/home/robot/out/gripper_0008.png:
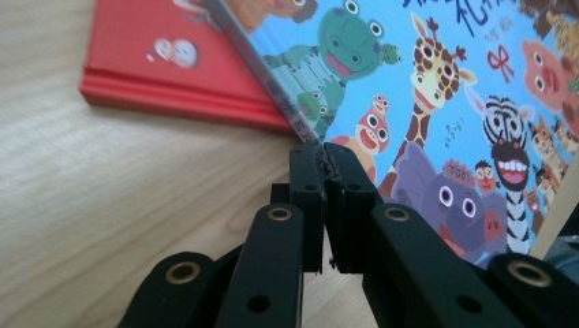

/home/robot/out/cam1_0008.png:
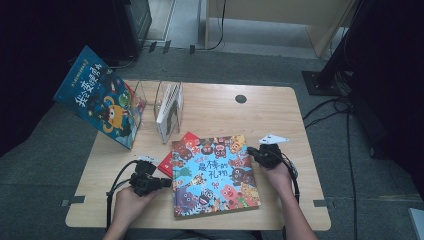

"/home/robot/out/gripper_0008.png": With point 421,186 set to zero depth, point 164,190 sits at -3 cm.
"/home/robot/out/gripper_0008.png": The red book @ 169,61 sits 10 cm from the camera.
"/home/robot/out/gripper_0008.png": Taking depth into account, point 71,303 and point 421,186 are 13 cm apart.
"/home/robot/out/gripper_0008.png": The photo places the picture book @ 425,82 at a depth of 15 cm.
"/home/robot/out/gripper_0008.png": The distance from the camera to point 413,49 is 15 cm.
